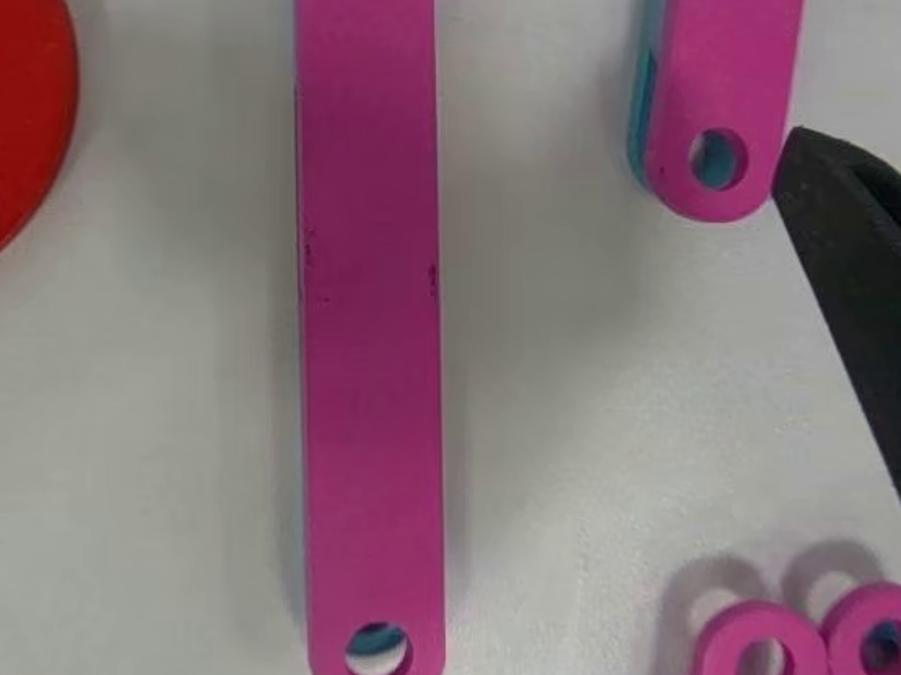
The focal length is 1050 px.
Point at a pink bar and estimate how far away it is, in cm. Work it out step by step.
Pixel: (369, 251)
Edge pixels: (298, 258), (440, 256)
Apparent size = sqrt((440 - 298)**2 + (258 - 256)**2) = 142 px
Physical size ~ 2.0 cm
Depth = focal length * physical size / apparent size = 1050 * 2.0 / 142 = 14.8 cm
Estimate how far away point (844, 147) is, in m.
0.114
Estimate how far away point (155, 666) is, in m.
0.155
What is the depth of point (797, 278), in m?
0.168
